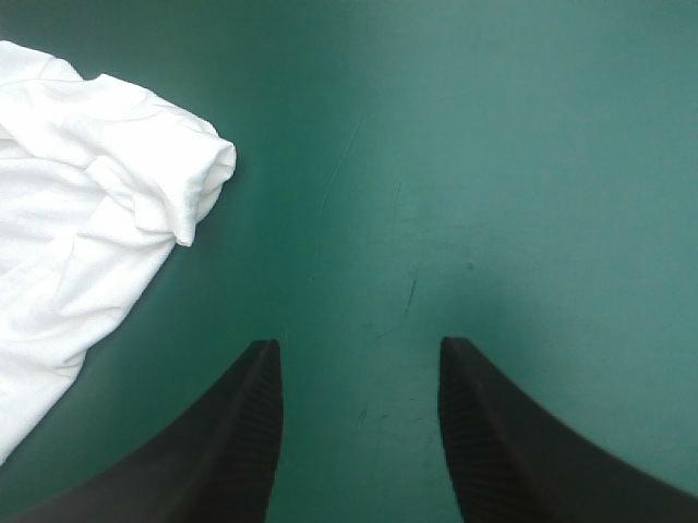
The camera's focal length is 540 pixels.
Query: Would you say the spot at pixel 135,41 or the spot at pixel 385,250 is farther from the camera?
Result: spot at pixel 135,41
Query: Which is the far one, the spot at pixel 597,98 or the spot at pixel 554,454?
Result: spot at pixel 597,98
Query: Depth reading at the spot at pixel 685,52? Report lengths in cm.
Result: 31.4
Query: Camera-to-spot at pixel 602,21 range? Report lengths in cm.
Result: 32.7
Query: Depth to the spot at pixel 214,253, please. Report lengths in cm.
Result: 37.0
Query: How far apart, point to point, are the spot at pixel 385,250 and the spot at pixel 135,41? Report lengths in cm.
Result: 24.3
